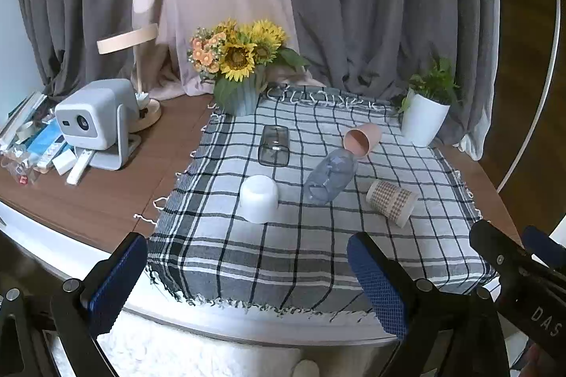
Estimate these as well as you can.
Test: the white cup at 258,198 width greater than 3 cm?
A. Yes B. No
A.
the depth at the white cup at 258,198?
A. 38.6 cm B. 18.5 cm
A.
